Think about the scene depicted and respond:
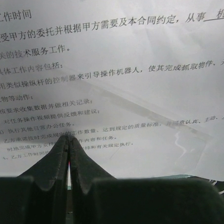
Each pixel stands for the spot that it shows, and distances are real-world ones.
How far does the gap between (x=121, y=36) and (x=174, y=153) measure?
10.9 centimetres

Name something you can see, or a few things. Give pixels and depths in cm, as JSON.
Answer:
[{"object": "files", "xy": [103, 60], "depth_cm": 11.0}]

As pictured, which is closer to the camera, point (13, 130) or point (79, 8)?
point (79, 8)

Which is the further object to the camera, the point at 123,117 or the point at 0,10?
the point at 123,117

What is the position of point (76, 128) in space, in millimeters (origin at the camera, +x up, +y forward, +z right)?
(-11, 139, -24)

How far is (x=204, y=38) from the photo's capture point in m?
0.115

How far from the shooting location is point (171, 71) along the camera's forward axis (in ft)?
0.407

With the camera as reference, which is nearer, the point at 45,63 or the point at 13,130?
the point at 45,63

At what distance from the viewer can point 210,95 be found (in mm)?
142

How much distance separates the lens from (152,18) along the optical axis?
0.335 ft

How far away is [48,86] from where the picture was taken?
0.369 ft

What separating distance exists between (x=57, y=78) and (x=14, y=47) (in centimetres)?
2.7

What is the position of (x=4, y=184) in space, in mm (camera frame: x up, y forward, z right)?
(-11, 30, -17)

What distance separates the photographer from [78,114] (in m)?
0.131

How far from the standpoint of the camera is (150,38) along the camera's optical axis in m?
0.108

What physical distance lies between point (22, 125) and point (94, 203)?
0.356ft

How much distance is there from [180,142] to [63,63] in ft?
0.354

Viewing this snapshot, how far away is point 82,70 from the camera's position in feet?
0.365
